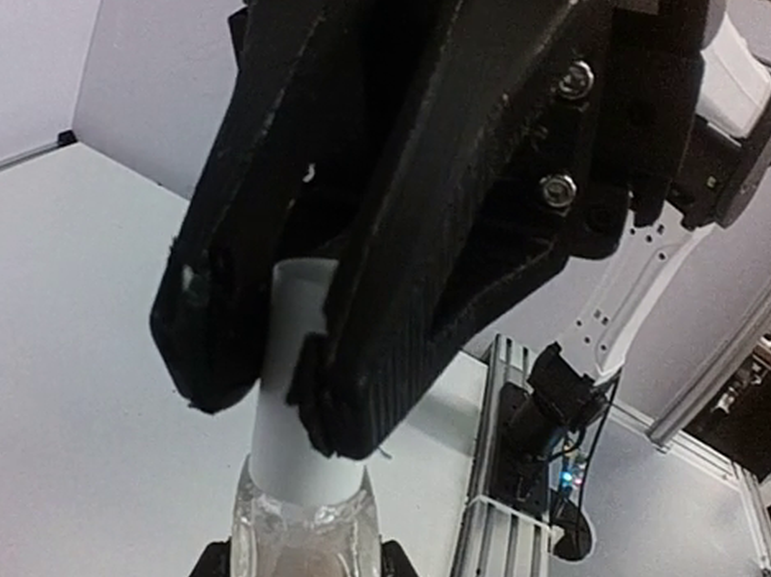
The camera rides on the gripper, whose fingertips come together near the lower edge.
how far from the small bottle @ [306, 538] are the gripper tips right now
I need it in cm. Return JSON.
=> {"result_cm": 2.8}
